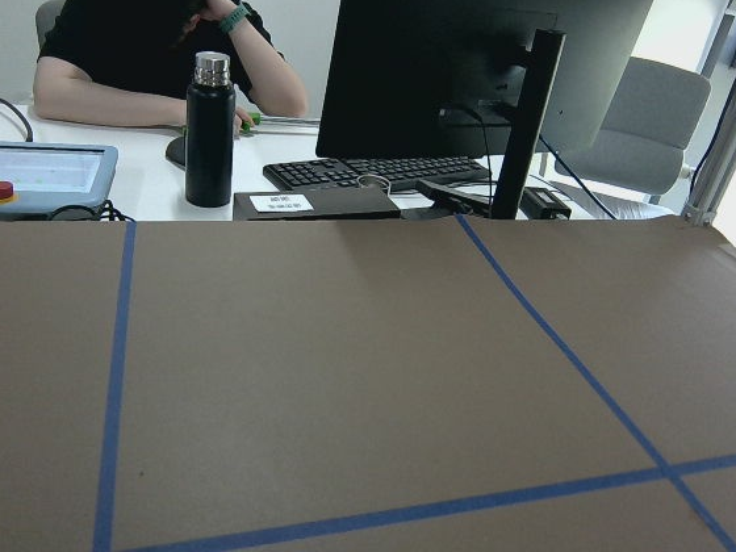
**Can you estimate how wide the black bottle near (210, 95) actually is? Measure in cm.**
Approx. 6.5 centimeters.

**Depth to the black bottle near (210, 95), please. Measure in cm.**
Approx. 86.4 centimeters.

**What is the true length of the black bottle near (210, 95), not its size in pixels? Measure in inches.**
Approx. 9.1 inches.

